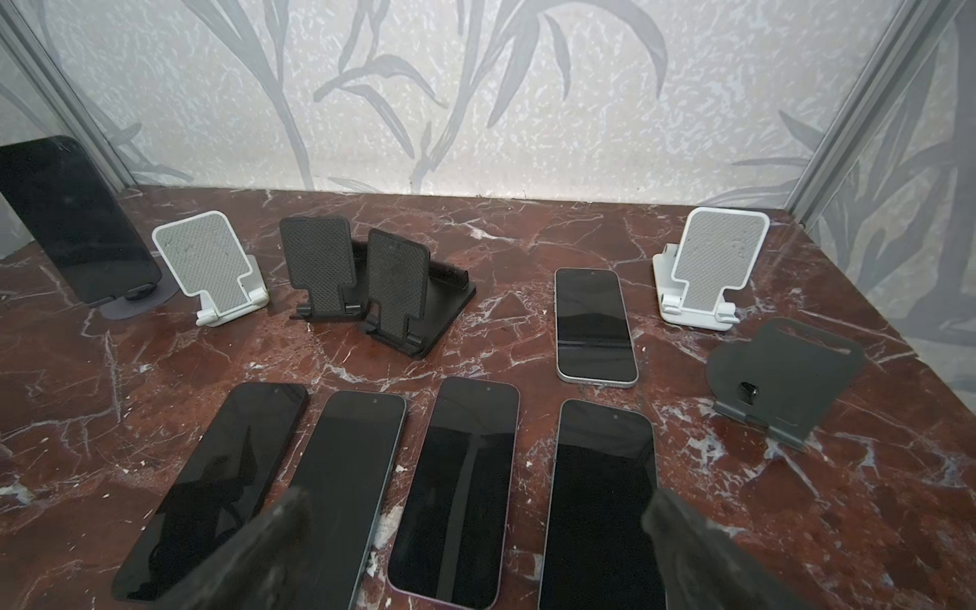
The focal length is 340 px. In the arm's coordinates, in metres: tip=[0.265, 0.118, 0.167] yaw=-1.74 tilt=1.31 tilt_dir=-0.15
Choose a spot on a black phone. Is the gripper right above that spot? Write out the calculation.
Black phone: at (445, 557)
Where the gripper would land: below the picture
Offset right in the picture ≈ -0.027 m
Offset up in the picture ≈ 0.027 m
Picture right, in the arm's axes = (cos(yaw), sin(yaw)) = (cos(-1.74), sin(-1.74)) = (-0.168, -0.986)
Picture up, in the arm's axes = (-sin(yaw), cos(yaw)) = (0.986, -0.168)
Move = offset right × picture right + offset up × picture up = -0.027 × (-0.168, -0.986) + 0.027 × (0.986, -0.168) = (0.031, 0.022) m
Goal = tip + move = (0.265, 0.118) + (0.031, 0.022) = (0.296, 0.140) m
Length of the move = √(0.031² + 0.022²) = 0.038 m
Lined up (within 0.02 m)? 0.038 ≥ 0.02, so no
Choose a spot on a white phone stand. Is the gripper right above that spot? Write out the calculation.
White phone stand: at (703, 265)
Where the gripper would land: below the picture
Offset right in the picture ≈ 0.218 m
Offset up in the picture ≈ 0.235 m
Picture right, in the arm's axes = (cos(yaw), sin(yaw)) = (cos(-1.74), sin(-1.74)) = (-0.168, -0.986)
Picture up, in the arm's axes = (-sin(yaw), cos(yaw)) = (0.986, -0.168)
Move = offset right × picture right + offset up × picture up = 0.218 × (-0.168, -0.986) + 0.235 × (0.986, -0.168) = (0.195, -0.254) m
Goal = tip + move = (0.265, 0.118) + (0.195, -0.254) = (0.460, -0.136) m
Length of the move = √(0.195² + (-0.254)²) = 0.320 m
Lined up (within 0.02 m)? 0.320 ≥ 0.02, so no
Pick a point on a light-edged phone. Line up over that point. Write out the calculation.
Light-edged phone: at (595, 346)
Where the gripper would land: below the picture
Offset right in the picture ≈ 0.108 m
Offset up in the picture ≈ 0.184 m
Picture right, in the arm's axes = (cos(yaw), sin(yaw)) = (cos(-1.74), sin(-1.74)) = (-0.168, -0.986)
Picture up, in the arm's axes = (-sin(yaw), cos(yaw)) = (0.986, -0.168)
Move = offset right × picture right + offset up × picture up = 0.108 × (-0.168, -0.986) + 0.184 × (0.986, -0.168) = (0.163, -0.137) m
Goal = tip + move = (0.265, 0.118) + (0.163, -0.137) = (0.428, -0.019) m
Length of the move = √(0.163² + (-0.137)²) = 0.213 m
Already lined up (within 0.02 m)? 0.213 ≥ 0.02, so no
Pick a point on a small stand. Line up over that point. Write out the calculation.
Small stand: at (778, 379)
Where the gripper would land: below the picture
Offset right in the picture ≈ 0.221 m
Offset up in the picture ≈ 0.119 m
Picture right, in the arm's axes = (cos(yaw), sin(yaw)) = (cos(-1.74), sin(-1.74)) = (-0.168, -0.986)
Picture up, in the arm's axes = (-sin(yaw), cos(yaw)) = (0.986, -0.168)
Move = offset right × picture right + offset up × picture up = 0.221 × (-0.168, -0.986) + 0.119 × (0.986, -0.168) = (0.080, -0.238) m
Goal = tip + move = (0.265, 0.118) + (0.080, -0.238) = (0.345, -0.120) m
Length of the move = √(0.080² + (-0.238)²) = 0.251 m
Already lined up (within 0.02 m)? 0.251 ≥ 0.02, so no
